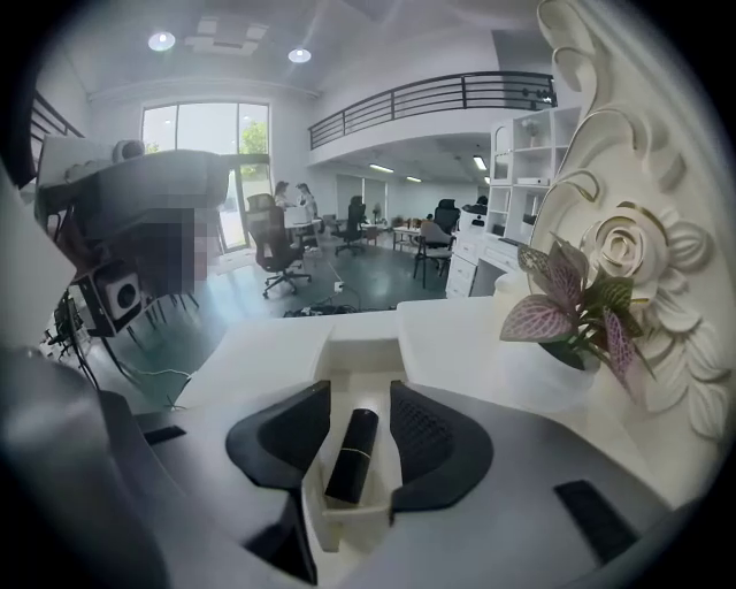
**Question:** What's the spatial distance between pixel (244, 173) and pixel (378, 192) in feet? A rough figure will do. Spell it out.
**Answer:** twelve feet

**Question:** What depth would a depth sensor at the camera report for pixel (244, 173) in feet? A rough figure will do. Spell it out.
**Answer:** eleven feet

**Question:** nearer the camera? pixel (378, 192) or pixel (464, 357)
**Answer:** pixel (464, 357)

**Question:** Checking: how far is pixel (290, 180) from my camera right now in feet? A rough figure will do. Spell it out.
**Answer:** fourteen feet

